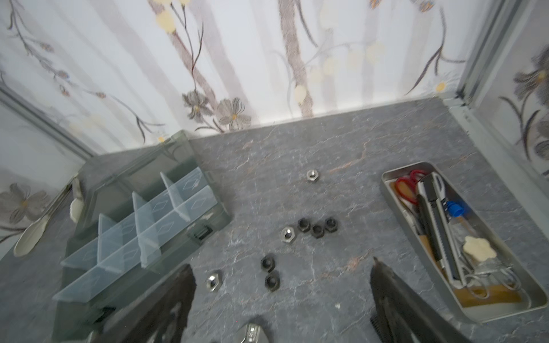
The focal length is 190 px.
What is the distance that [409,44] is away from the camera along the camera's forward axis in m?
0.428

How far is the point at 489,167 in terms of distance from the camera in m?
0.326

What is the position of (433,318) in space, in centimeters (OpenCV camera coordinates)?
(5.0, 4.7, 6.3)

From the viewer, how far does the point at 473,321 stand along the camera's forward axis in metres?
0.213

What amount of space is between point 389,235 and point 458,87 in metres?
0.420

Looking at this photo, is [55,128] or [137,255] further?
[55,128]

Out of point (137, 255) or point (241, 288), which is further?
point (137, 255)

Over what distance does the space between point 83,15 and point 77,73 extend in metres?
0.164

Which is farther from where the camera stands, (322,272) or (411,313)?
(322,272)

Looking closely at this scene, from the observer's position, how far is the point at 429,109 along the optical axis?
17.26 inches

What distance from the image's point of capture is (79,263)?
1.243 ft

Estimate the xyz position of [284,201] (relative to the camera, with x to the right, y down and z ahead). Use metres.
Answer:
(0.006, 0.070, 0.386)

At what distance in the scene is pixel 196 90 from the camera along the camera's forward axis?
536mm

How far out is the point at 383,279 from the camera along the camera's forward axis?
0.084 meters

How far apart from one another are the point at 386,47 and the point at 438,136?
0.213 metres

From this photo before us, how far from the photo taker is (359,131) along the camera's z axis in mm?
451

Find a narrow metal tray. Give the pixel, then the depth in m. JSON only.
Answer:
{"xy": [386, 183], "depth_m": 0.323}

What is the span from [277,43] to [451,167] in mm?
419
